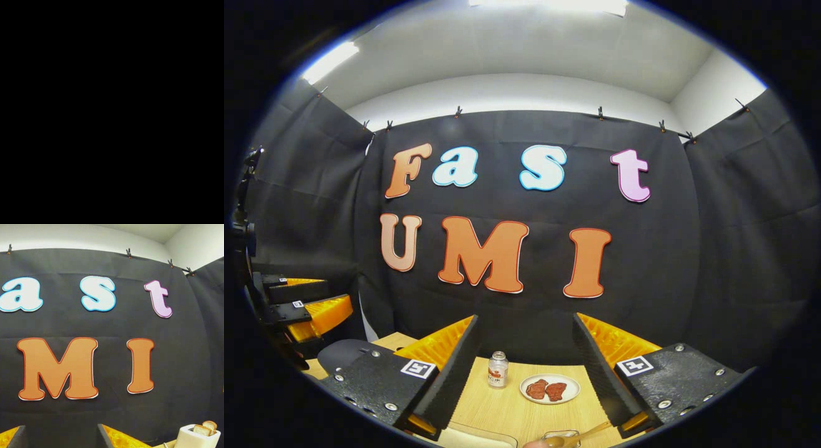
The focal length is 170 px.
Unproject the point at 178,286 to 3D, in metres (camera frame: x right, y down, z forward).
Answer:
(0.453, -0.363, 0.982)

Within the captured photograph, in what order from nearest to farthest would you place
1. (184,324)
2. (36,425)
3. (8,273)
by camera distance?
(36,425) < (8,273) < (184,324)

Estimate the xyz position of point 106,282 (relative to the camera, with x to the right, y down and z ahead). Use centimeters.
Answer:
(-1.3, -31.9, 84.5)

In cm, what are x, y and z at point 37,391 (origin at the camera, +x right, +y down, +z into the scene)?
(-30.9, 26.6, 62.1)

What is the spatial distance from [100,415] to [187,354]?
60.7 cm

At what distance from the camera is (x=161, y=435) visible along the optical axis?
29.97 inches

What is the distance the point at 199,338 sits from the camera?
954 mm

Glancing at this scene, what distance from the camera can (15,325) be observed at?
66.4 centimetres

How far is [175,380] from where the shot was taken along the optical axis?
83.1 cm

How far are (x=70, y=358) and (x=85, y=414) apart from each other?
0.301 metres

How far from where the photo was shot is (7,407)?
0.567 m

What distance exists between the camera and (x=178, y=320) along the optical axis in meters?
0.917

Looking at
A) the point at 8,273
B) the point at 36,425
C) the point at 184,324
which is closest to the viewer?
the point at 36,425

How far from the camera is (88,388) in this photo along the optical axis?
685 millimetres

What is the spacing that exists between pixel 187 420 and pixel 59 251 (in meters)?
1.362

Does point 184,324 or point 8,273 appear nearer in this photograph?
point 8,273

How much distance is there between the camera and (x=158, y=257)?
1381 mm

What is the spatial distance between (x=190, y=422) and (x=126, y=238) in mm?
1696

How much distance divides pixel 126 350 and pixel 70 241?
1.043 metres

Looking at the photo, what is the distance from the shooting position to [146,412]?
749 mm

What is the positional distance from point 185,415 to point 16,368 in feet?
3.213

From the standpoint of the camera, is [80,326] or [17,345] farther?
[80,326]

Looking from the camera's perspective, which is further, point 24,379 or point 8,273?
point 8,273
